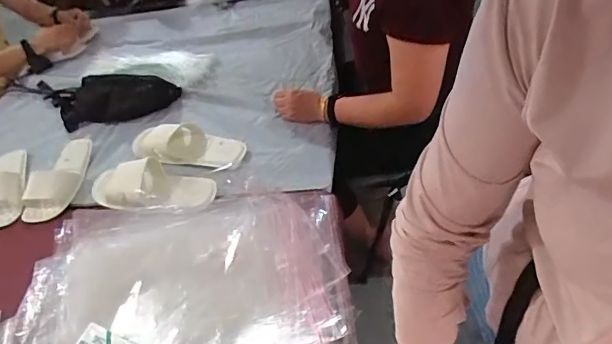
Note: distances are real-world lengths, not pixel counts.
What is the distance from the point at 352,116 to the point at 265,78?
286mm

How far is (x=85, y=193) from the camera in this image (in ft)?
2.886

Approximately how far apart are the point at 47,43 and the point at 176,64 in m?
0.478

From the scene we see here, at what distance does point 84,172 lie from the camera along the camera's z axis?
3.024 ft

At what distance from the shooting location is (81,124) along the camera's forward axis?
100.3cm

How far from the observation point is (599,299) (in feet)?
0.856

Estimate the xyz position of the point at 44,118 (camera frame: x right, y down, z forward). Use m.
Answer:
(-0.627, -0.129, 1.017)

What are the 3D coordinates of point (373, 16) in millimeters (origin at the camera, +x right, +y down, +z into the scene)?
(137, -314, 857)

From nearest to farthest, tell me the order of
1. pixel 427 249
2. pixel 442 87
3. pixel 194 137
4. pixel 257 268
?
pixel 427 249 → pixel 257 268 → pixel 442 87 → pixel 194 137

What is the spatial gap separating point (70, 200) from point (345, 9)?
1087 millimetres

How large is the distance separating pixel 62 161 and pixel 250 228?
0.505m

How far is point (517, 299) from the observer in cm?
39.3

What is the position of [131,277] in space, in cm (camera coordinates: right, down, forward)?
(-29.6, 17.8, 72.1)

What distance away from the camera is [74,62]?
3.859 feet

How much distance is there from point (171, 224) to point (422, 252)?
0.493 metres

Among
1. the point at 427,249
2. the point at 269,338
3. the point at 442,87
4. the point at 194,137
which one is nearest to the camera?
the point at 427,249

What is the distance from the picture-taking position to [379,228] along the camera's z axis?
1.162m

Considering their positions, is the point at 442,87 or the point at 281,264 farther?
the point at 442,87

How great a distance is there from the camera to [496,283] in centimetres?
43.1

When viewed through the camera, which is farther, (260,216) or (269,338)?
(260,216)

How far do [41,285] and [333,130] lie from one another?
62.4cm

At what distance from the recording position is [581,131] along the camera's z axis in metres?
0.224

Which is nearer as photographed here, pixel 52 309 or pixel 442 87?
pixel 52 309
